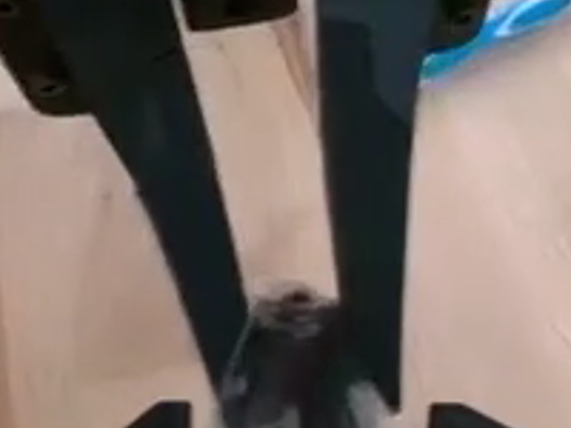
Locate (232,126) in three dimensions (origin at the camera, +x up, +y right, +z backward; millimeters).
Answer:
(32, -21, -352)

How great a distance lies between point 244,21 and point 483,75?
197mm

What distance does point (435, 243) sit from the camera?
296 mm

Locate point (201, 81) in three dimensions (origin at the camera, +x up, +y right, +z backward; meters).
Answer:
(0.053, -0.035, -0.376)

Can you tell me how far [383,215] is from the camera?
12.3 centimetres

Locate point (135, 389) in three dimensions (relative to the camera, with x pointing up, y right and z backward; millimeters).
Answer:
(-52, -45, -268)

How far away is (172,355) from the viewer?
276 mm

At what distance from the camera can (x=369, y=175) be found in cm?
12.3

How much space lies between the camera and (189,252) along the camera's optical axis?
12.2 cm

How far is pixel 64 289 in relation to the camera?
301 mm

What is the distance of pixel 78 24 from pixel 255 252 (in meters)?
0.181

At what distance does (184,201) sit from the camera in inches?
4.86

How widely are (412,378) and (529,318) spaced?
3.9cm

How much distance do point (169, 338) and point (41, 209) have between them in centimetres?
8.3

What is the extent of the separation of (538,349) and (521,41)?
0.488 ft

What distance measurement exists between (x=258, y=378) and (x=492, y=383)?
0.150 m

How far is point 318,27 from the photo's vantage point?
0.128 m

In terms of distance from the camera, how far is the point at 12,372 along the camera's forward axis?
0.278 meters
